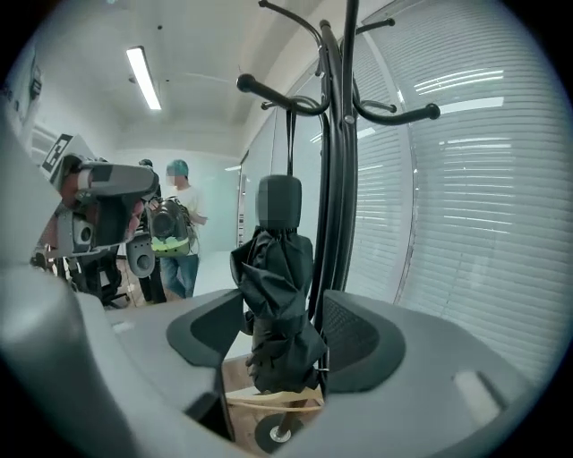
is there a coat rack here
(Y/N)
Y

Range to pixel 335,182? Answer in metres.
0.149 m

Depth reading at pixel 366,123? Answer in metres.
0.438 m

